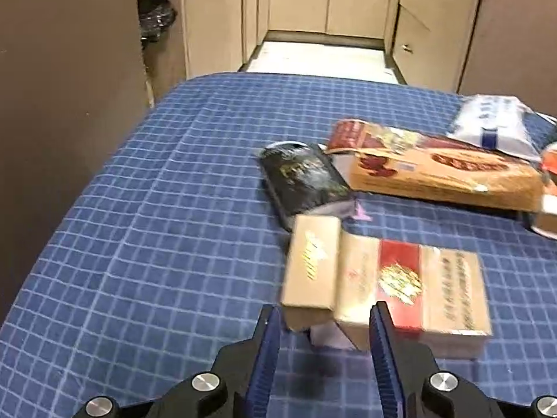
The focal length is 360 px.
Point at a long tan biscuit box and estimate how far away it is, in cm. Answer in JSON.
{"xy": [442, 169], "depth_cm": 25.1}
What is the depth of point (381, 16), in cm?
212.0
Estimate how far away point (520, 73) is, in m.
0.91
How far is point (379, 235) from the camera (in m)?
0.23
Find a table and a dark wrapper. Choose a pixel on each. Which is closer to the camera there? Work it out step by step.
Table: pixel (101, 265), depth ≈ 19.2 cm
Dark wrapper: pixel (304, 181), depth ≈ 23.2 cm
Comparison: 19.2 < 23.2
Closer: table
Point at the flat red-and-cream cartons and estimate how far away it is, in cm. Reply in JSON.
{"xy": [383, 282], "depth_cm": 17.4}
